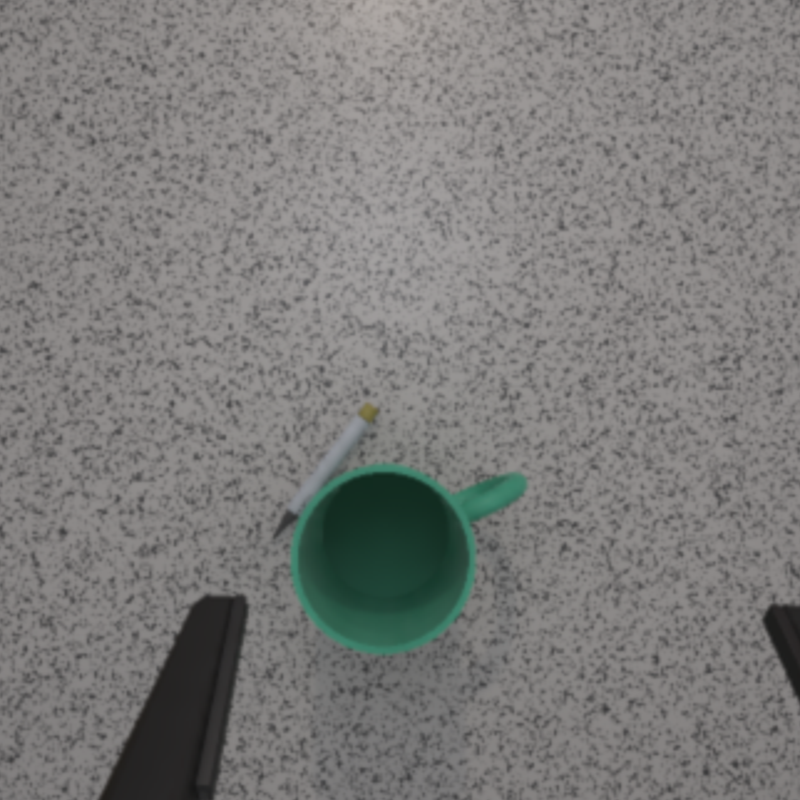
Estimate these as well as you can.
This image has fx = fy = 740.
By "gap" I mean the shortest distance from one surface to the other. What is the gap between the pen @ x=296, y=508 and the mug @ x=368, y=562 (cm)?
0.5 cm
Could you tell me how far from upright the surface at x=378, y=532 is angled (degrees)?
90°
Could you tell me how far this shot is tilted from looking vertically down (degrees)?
5°
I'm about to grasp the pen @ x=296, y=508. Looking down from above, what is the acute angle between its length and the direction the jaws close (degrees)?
55°
